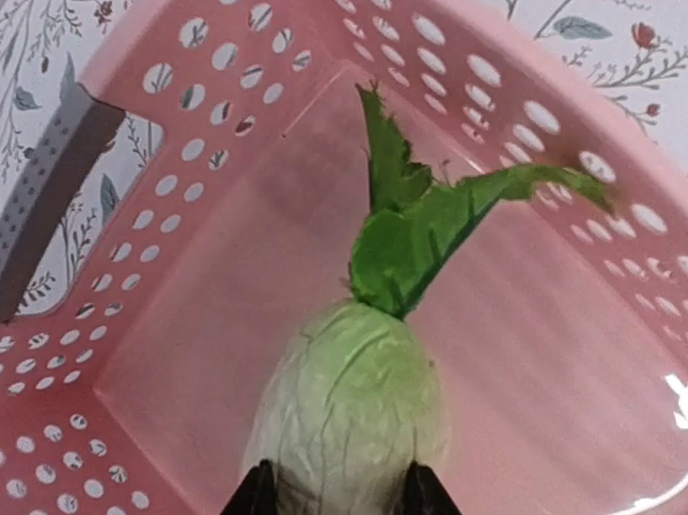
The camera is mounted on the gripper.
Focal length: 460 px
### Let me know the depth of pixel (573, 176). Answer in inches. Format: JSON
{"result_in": 3.5}

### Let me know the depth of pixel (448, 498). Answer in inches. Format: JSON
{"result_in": 2.8}

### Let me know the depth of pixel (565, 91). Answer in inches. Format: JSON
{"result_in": 2.7}

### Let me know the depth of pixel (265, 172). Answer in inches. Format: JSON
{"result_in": 6.7}

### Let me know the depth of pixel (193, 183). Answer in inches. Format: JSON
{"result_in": 5.9}

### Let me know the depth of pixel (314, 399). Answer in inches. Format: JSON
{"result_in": 3.5}

